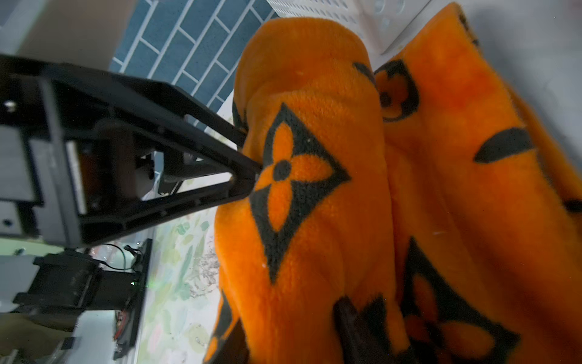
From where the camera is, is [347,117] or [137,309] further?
[137,309]

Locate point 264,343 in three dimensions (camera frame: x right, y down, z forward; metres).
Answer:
(-0.009, 0.044, 0.061)

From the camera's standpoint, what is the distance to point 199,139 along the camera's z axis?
9.3 cm

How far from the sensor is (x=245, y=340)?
6.5cm

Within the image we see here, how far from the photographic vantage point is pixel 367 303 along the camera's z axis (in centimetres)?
8.7

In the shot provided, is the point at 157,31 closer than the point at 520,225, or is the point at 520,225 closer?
the point at 520,225

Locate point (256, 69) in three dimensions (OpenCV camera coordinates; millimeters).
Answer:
(-22, -66, 122)

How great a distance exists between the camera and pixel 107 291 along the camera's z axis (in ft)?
1.175

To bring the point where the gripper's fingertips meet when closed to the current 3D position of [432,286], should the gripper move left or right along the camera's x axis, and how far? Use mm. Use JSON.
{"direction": "right", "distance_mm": 67}

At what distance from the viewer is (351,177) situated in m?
0.087

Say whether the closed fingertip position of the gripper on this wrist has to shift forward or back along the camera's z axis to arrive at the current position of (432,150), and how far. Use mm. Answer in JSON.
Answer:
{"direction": "forward", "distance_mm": 28}

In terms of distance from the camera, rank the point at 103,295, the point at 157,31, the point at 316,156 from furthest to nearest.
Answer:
the point at 157,31
the point at 103,295
the point at 316,156

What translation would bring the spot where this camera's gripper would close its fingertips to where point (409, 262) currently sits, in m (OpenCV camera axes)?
(0.061, -0.014, 0.012)

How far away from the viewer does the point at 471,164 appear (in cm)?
10.5

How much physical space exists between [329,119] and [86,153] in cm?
9.4

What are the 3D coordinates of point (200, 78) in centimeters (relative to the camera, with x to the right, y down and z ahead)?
(-22.3, -24.5, 49.0)

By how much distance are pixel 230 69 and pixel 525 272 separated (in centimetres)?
55.9

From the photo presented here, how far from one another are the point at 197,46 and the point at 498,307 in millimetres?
574

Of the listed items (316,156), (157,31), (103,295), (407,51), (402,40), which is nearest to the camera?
(316,156)

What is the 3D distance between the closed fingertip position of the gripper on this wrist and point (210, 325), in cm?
18.8

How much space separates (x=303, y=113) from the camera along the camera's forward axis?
3.66 inches

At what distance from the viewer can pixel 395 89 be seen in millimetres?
144

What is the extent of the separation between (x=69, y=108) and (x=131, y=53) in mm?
507

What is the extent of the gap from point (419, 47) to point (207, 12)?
17.65 inches

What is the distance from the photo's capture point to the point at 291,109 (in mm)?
95

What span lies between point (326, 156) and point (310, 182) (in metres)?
0.013
